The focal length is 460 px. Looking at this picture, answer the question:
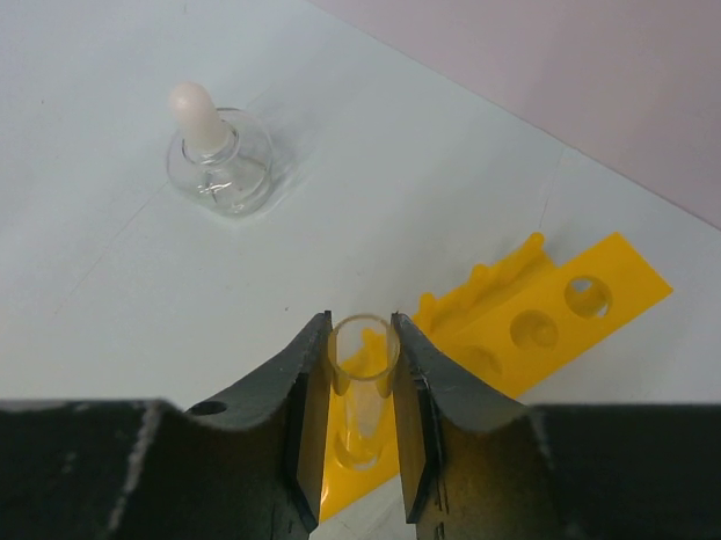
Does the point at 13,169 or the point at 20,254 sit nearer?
the point at 20,254

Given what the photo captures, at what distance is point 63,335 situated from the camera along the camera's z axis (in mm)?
337

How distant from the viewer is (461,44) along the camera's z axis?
15.23 inches

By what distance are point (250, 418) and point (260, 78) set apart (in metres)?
0.404

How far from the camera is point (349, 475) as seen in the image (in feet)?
0.658

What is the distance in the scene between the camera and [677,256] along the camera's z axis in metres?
0.309

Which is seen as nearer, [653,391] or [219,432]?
[219,432]

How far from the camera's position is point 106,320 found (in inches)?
13.32

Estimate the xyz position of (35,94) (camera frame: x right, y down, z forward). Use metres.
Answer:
(-0.313, -0.169, 0.434)

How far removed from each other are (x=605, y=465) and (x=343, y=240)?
1.029ft

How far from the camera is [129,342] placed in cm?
32.9

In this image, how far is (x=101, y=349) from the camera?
0.330 metres

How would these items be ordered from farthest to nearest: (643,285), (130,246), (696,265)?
(130,246)
(696,265)
(643,285)

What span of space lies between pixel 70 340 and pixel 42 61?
301mm

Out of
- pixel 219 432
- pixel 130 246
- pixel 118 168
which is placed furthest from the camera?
pixel 118 168

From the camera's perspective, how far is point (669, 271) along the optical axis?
0.306 meters

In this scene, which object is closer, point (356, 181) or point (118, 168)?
point (356, 181)

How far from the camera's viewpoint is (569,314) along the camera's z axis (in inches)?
8.47

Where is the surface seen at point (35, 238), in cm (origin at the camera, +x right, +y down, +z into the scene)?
(-26.9, -2.6, 37.3)

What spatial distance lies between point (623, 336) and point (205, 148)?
30.2 cm

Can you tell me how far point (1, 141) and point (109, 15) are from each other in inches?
6.67

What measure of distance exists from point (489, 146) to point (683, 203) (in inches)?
5.65

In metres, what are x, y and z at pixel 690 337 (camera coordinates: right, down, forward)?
(0.213, 0.044, 0.288)
